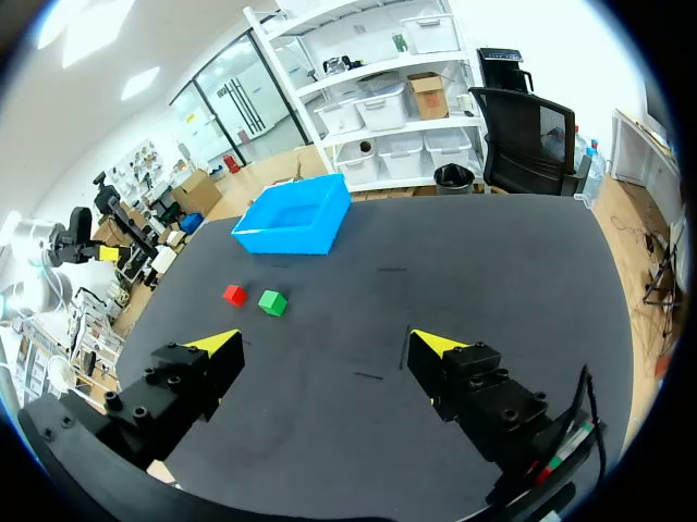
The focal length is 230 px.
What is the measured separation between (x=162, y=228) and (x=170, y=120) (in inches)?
98.92

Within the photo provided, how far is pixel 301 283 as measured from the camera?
39.4cm

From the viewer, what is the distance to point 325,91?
1561 millimetres

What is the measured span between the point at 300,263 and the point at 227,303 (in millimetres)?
179

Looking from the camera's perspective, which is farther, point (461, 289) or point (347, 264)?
point (347, 264)

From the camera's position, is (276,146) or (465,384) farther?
(276,146)

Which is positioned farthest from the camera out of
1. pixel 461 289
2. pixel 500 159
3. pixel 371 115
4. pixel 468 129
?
pixel 468 129

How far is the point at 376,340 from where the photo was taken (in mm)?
274

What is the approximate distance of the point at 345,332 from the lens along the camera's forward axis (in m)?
0.299

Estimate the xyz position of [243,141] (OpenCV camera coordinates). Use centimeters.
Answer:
(-164.1, -200.5, 353.4)

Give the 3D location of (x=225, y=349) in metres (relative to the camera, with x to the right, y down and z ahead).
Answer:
(-0.048, 0.042, 0.087)

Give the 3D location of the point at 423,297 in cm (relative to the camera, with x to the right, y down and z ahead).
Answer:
(11.7, 5.8, 28.8)

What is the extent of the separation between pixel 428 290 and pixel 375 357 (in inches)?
4.45

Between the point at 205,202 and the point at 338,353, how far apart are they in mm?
3298

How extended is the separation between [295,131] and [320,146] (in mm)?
2196

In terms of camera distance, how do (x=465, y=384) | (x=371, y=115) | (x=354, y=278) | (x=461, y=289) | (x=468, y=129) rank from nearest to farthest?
(x=465, y=384) → (x=461, y=289) → (x=354, y=278) → (x=371, y=115) → (x=468, y=129)

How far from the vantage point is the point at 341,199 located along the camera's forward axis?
0.453 m

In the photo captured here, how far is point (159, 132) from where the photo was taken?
3.158 m

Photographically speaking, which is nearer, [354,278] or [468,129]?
[354,278]

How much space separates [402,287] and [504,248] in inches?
6.76

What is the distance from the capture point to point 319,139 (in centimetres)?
146.3

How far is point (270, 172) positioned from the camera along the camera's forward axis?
2.893 m

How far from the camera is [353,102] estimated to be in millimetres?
1134
